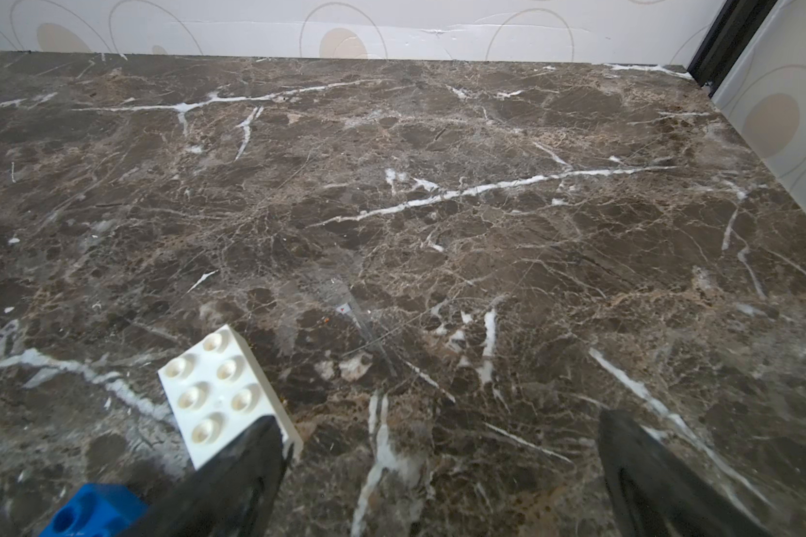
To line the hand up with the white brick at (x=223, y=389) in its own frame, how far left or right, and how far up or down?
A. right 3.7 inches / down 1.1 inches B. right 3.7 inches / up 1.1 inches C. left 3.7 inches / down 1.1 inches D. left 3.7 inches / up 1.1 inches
C
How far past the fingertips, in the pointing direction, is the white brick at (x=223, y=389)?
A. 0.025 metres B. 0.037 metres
B
